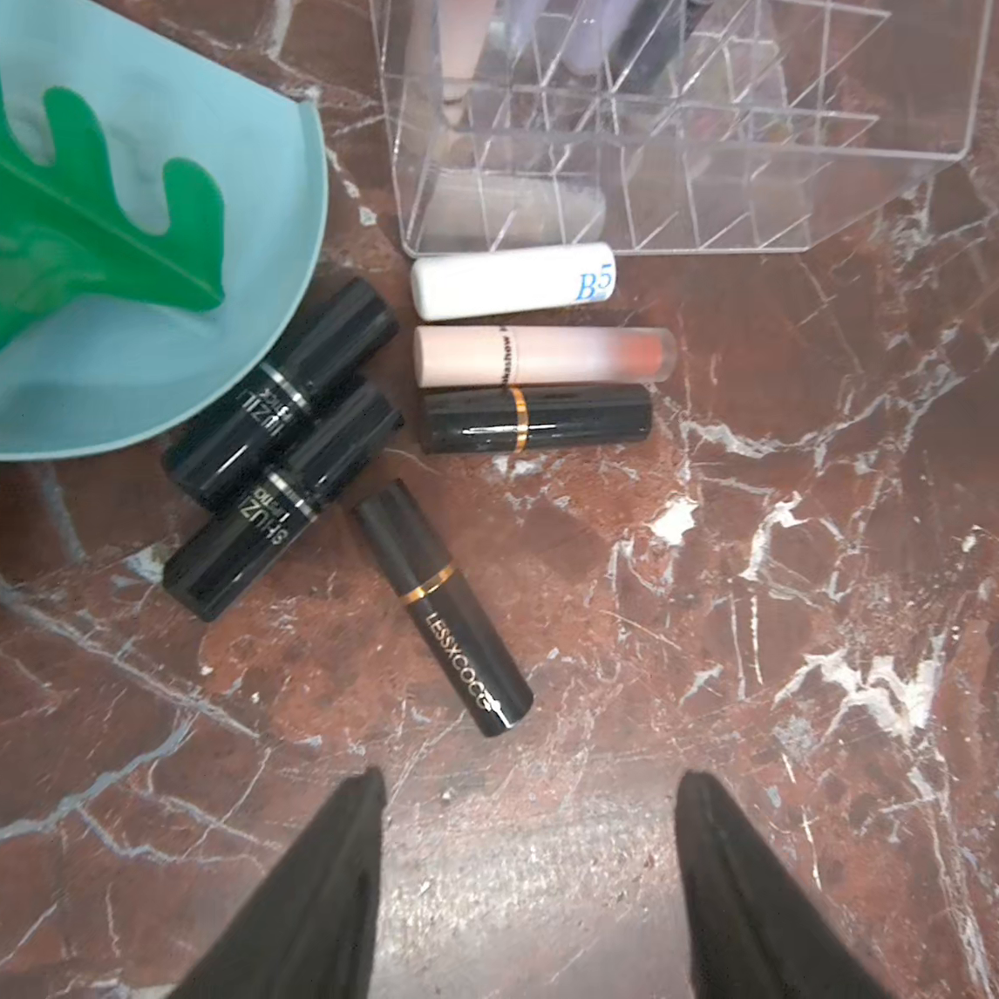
### For the pink tube located at (544,355), the stationary target, which direction must the rake be moved horizontally in the image?
right

### Express, in the camera's frame, the shift needed to bring the pink tube located at (544,355) to the location of the white tube located at (513,280): left/right, up/down, forward/back. Roughly is fine.
0 inches left, 1 inch up, 0 inches back

### Is the axis the gripper points along more than 0.86 inches away from the dark tube located at (445,608)?
yep

### For the dark tube located at (445,608) to reach the banded black tube located at (536,418), which vertical direction in the image does it need to move?
up

### Where the banded black tube located at (536,418) is the reference, is the rake right or left of it in the photo?
left

### The direction from the rake to the banded black tube located at (536,418) in the image: down or up?
down

